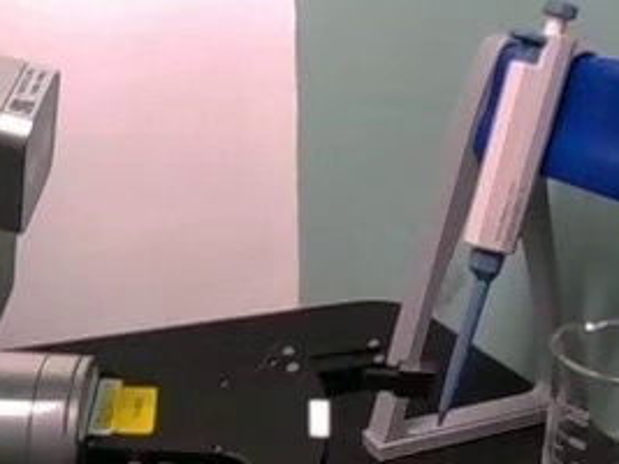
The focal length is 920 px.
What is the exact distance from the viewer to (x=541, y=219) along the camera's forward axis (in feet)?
1.961

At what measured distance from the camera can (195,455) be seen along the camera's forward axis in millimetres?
364

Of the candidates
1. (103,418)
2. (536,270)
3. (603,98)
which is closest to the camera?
(103,418)

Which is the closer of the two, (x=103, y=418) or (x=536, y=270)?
(x=103, y=418)

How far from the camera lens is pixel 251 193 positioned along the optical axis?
3.744 feet

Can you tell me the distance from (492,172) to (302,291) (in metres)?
0.710

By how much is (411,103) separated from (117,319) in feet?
1.589

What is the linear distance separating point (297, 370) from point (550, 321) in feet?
0.974

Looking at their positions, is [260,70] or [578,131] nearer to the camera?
[578,131]

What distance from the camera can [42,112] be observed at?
0.293 metres

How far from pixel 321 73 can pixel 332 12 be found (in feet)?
0.242

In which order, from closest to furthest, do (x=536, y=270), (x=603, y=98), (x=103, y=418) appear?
(x=103, y=418) < (x=603, y=98) < (x=536, y=270)

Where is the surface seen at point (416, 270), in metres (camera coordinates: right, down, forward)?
(0.069, 0.025, 0.581)

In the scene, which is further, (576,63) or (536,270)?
(536,270)

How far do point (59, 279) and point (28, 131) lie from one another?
2.789 feet

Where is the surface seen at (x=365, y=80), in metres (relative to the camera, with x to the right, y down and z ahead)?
(0.059, -0.153, 0.946)

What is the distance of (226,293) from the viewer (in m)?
1.172

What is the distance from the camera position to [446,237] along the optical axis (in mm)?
556

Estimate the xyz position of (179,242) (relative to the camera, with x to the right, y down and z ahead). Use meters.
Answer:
(-0.154, 0.014, 1.132)

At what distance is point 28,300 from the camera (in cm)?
109.7

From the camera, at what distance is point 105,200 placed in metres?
1.089

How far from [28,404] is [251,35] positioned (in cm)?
77.9

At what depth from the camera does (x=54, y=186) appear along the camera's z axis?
1067 mm
